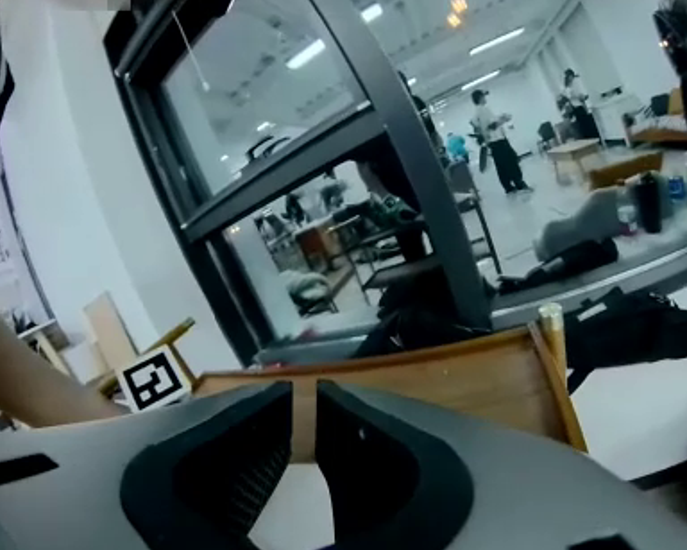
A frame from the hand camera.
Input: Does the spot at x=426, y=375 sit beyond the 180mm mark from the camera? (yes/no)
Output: Yes.
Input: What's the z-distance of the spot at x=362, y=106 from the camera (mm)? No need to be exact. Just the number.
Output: 578
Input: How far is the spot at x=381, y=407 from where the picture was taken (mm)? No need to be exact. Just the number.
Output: 100
